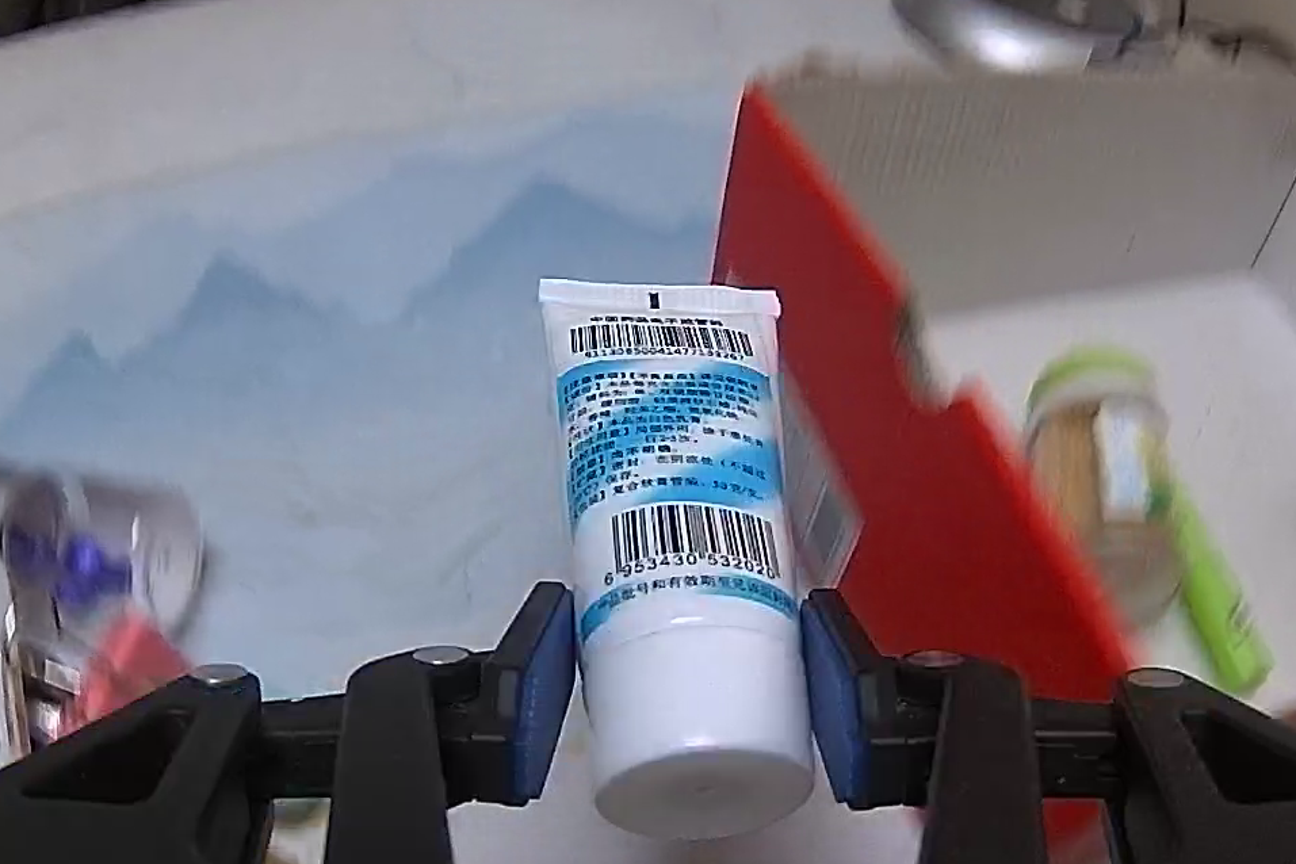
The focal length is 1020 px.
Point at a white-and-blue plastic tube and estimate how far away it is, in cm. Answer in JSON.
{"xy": [664, 375], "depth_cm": 16.9}
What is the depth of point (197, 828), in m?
0.065
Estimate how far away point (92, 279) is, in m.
0.348
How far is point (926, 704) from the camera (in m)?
0.103
